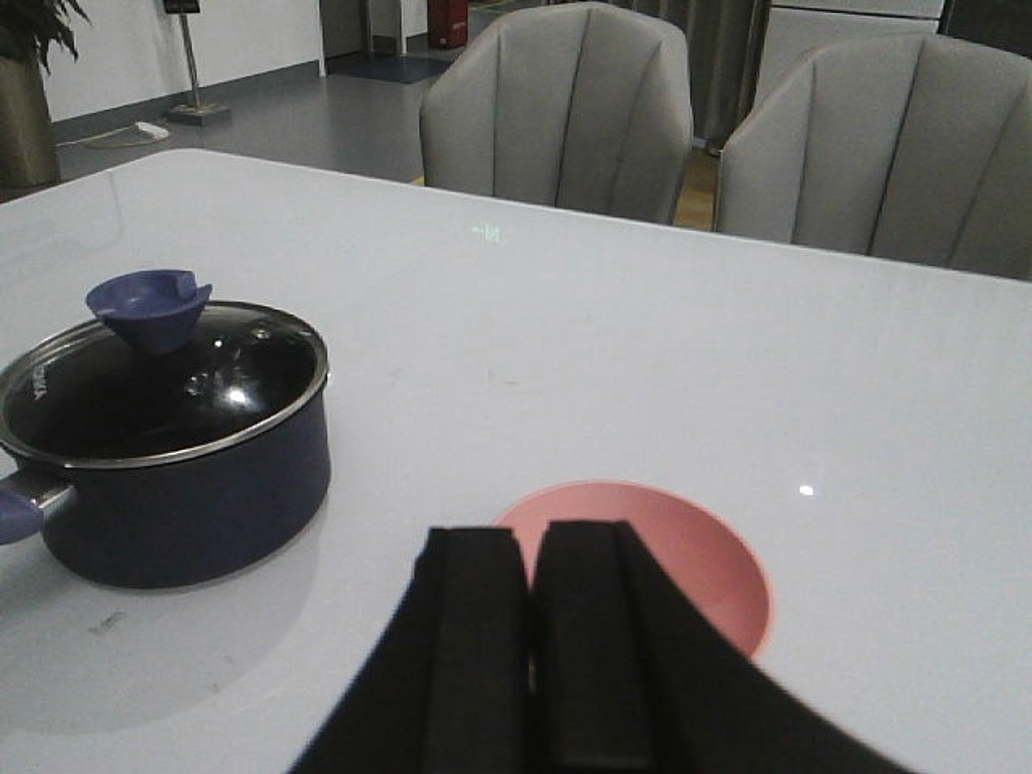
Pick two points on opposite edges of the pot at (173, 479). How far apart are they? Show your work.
Physical size ~ 16.4 cm
Edges: (165, 271), (165, 586)
Apparent size = 586 - 271 = 315 px
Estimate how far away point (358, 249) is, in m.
0.819
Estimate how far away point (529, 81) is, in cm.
129.9
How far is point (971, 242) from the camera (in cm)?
106.4
